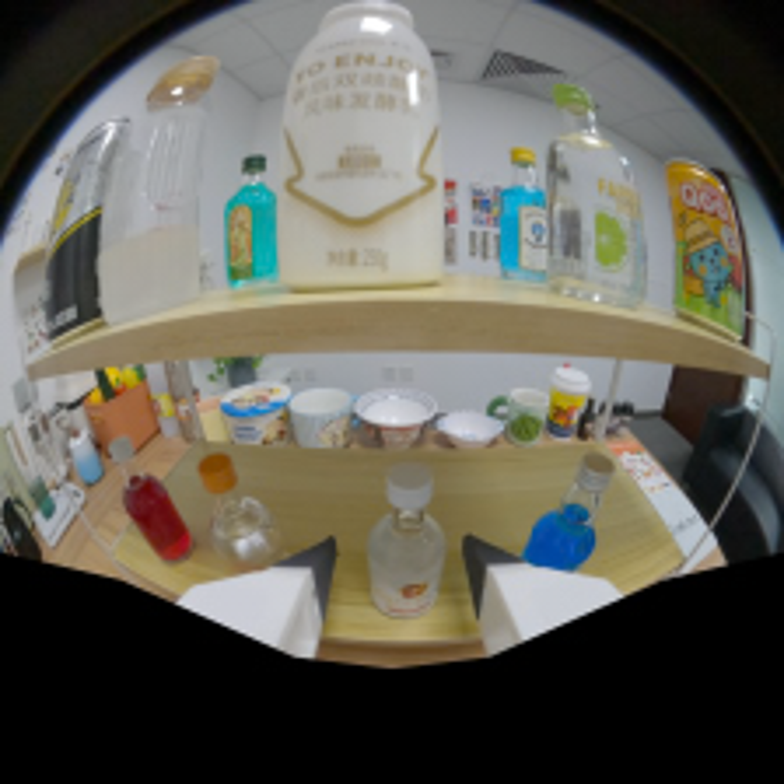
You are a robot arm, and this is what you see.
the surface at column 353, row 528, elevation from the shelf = 0.0 in
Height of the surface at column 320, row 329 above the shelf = 6.4 in
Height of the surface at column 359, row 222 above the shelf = 7.3 in
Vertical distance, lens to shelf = 6.9 in
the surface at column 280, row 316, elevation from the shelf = 6.5 in
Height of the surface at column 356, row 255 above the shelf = 7.0 in
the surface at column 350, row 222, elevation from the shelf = 7.4 in
